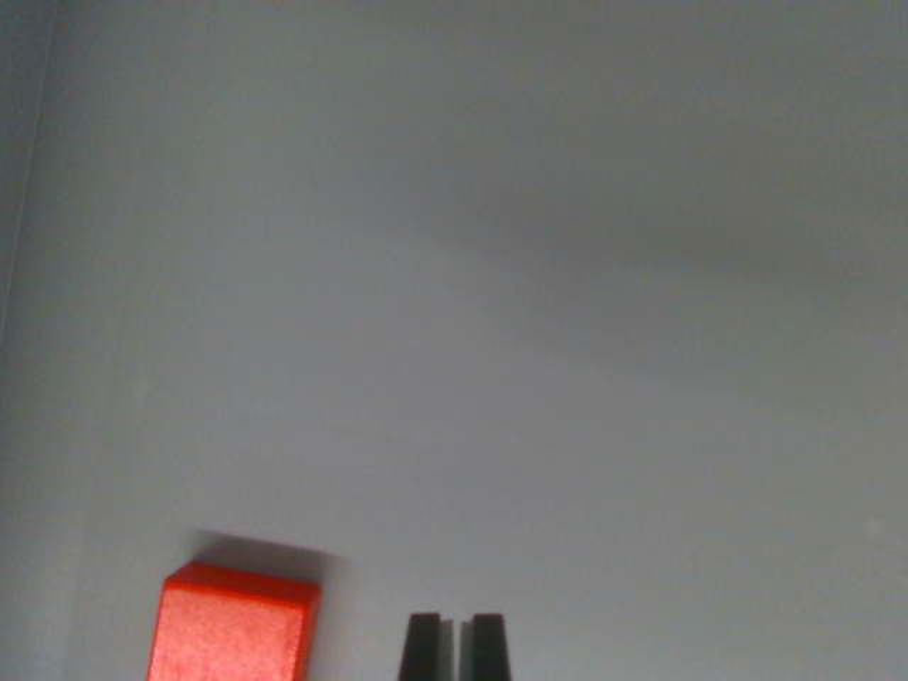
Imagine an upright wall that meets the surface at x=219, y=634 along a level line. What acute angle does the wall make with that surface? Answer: About 88°
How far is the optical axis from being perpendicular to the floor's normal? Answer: About 87°
